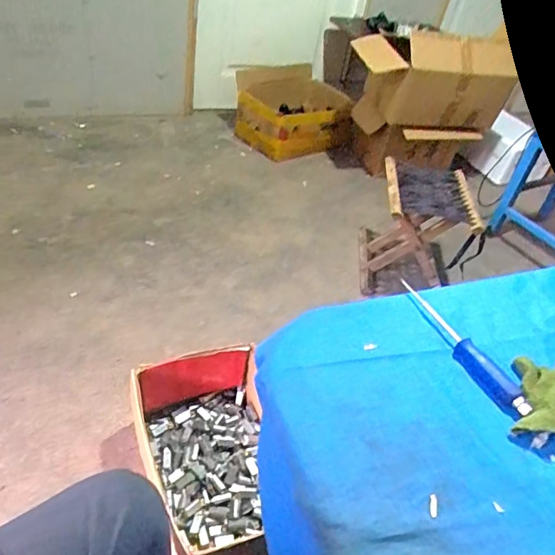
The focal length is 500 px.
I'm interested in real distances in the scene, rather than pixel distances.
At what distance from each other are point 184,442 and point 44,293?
1.975 ft

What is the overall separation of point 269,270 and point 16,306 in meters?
0.704

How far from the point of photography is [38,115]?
2.007m

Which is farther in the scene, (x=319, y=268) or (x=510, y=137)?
(x=510, y=137)

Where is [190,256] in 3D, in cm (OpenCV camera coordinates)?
(-27.6, -6.6, 157.4)

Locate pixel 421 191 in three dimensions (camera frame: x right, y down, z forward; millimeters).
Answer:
(427, -255, 1483)

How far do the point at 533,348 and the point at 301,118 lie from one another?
1.723 meters

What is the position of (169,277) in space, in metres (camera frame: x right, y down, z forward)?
(-0.318, -0.001, 1.467)

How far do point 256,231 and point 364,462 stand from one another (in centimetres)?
134.2

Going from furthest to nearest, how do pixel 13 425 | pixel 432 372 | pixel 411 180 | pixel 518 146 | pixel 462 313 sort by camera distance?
pixel 518 146 → pixel 411 180 → pixel 13 425 → pixel 462 313 → pixel 432 372

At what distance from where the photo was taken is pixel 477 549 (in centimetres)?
36.7

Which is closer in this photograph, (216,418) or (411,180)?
(216,418)

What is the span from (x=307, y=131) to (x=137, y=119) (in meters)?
0.749

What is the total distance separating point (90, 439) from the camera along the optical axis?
3.448ft

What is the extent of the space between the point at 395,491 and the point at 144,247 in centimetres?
133.0

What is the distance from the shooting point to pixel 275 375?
18.49 inches

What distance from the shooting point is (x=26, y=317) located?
1273 mm

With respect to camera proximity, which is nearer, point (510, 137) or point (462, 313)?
point (462, 313)

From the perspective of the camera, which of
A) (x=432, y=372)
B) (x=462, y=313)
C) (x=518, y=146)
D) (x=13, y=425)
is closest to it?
(x=432, y=372)

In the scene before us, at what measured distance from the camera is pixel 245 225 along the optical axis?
1718 millimetres

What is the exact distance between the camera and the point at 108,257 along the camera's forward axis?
149.9cm

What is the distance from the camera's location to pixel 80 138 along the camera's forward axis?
2.044 metres

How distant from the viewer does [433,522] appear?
37.8 centimetres
